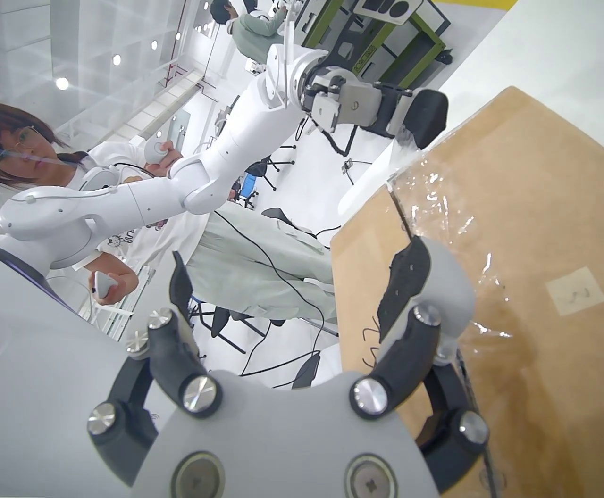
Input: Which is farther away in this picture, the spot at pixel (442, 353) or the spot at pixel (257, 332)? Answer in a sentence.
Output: Checking the spot at pixel (442, 353) against the spot at pixel (257, 332), the farther from the camera turns out to be the spot at pixel (257, 332).
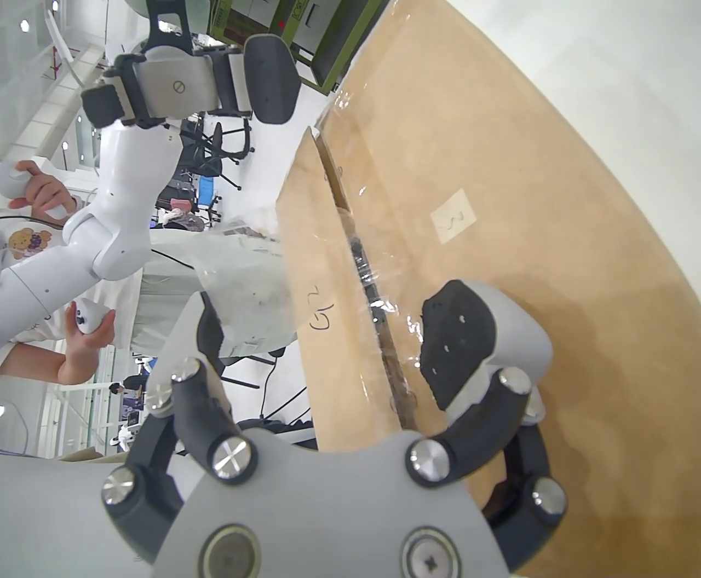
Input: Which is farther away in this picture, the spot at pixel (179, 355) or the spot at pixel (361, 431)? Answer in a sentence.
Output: Checking the spot at pixel (179, 355) against the spot at pixel (361, 431), the farther from the camera turns out to be the spot at pixel (361, 431).
